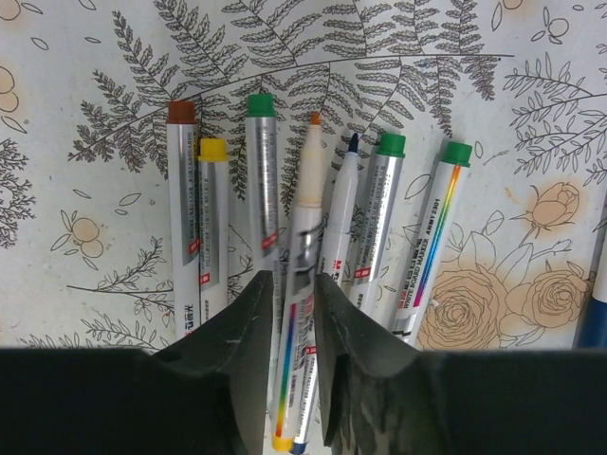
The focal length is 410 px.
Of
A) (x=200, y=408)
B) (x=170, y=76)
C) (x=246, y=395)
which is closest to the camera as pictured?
(x=200, y=408)

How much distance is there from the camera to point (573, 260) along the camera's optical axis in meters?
0.167

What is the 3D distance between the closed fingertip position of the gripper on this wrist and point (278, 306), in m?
0.016

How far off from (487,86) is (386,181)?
0.167ft

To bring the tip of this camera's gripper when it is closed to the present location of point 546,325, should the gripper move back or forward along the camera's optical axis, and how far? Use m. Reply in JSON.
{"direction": "forward", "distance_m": 0.024}

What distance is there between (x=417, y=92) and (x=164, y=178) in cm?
9.8

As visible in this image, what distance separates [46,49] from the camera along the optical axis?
0.459ft

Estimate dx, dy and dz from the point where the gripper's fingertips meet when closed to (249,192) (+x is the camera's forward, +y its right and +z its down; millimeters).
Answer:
(0, -16, -33)

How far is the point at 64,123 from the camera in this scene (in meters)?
0.146

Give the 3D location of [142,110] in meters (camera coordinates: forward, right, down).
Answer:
(0.146, -0.058, -0.042)

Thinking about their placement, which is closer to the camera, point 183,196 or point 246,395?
point 246,395

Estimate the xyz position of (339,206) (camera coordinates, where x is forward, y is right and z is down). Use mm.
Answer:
(150, 13, -8)

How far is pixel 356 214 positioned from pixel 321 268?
2.5 cm

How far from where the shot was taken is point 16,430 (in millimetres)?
30

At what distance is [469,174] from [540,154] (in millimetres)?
28

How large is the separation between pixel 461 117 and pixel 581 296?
0.092 metres

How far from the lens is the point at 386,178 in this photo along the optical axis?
0.145m

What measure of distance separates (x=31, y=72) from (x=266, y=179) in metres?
0.090

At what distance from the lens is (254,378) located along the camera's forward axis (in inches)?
3.89

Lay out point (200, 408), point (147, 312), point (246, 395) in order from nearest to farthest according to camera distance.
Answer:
1. point (200, 408)
2. point (246, 395)
3. point (147, 312)

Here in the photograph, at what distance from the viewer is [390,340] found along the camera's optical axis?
8.5 centimetres

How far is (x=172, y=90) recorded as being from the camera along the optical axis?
14.5 cm

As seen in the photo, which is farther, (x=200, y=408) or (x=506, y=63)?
(x=506, y=63)

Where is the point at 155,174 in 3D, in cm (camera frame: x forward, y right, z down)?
(15.2, -5.5, -2.0)

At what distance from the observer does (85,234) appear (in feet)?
0.512

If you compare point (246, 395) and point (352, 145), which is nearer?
point (246, 395)

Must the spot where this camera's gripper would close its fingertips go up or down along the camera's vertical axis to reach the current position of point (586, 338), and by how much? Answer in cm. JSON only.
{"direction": "down", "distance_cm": 2.6}
